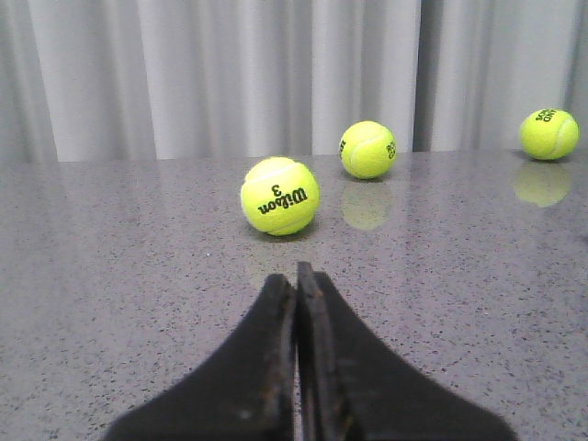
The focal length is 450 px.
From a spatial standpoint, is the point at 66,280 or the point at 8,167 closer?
the point at 66,280

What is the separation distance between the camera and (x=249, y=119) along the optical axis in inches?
25.54

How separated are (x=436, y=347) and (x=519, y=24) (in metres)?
0.546

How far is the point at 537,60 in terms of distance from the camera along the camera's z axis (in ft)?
2.066

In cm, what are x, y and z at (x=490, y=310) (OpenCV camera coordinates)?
(12.2, 6.9, 28.3)

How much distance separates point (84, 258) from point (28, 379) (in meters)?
0.143

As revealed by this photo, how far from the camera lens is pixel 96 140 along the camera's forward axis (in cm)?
66.8

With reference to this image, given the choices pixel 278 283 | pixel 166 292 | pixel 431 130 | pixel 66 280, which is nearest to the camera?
pixel 278 283

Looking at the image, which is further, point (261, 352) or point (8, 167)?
point (8, 167)

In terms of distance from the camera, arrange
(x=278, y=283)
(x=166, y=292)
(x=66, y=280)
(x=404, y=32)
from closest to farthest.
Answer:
(x=278, y=283), (x=166, y=292), (x=66, y=280), (x=404, y=32)

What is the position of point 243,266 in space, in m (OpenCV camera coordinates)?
(-0.039, 0.051, 0.345)

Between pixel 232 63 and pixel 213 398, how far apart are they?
61.2 centimetres

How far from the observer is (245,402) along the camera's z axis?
62 millimetres

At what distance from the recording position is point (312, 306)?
9.9 centimetres

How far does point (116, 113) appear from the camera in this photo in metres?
0.668

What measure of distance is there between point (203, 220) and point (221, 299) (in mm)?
144

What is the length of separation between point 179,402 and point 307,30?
616mm

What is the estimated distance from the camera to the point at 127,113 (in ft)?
2.197

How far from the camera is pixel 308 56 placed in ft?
2.068

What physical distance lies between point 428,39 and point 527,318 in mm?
467

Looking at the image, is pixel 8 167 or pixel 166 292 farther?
pixel 8 167

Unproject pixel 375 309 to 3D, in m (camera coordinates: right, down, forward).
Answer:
(0.051, 0.069, 0.287)

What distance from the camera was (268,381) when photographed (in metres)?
0.068
